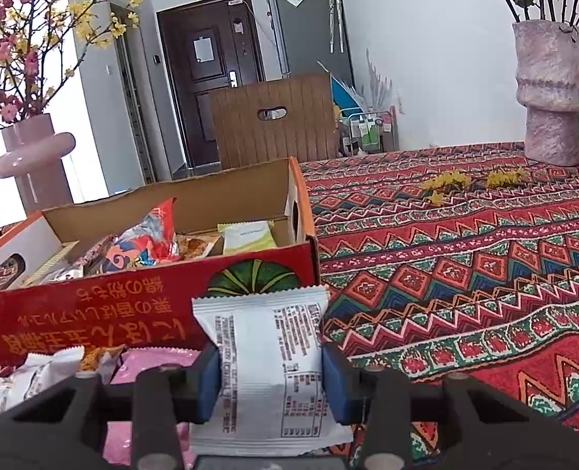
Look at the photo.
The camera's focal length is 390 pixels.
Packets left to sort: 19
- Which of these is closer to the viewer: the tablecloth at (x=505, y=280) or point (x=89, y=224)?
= tablecloth at (x=505, y=280)
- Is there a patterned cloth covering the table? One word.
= Yes
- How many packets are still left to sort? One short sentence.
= There are 19 packets left to sort.
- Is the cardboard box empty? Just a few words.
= No, it has packets inside.
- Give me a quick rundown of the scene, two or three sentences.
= A black gripper is at a silvery-white packet in front of a red cardboard box holding several snack packets. The box sits on a table with a colorful patterned cloth, and more packets lie at the lower left. Vases with stems stand on either side, with a dark door and pale walls behind.
